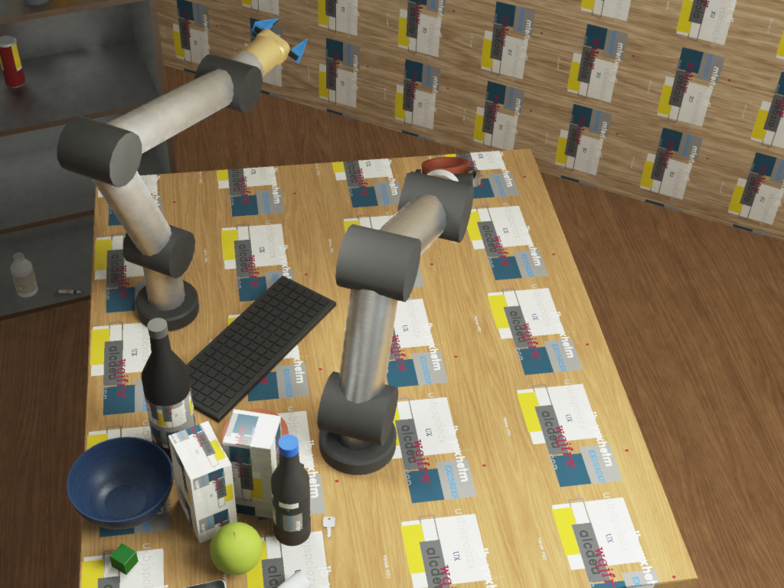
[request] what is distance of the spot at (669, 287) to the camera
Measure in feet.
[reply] 11.8 feet
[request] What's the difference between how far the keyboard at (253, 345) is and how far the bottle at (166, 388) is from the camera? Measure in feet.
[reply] 1.0 feet
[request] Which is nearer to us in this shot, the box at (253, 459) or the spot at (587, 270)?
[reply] the box at (253, 459)
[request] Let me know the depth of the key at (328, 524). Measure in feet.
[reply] 6.2 feet
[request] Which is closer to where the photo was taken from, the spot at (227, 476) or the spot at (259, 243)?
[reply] the spot at (227, 476)
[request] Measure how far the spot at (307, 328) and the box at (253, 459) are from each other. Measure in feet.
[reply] 1.5 feet
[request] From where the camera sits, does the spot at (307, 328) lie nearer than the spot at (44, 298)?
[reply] yes
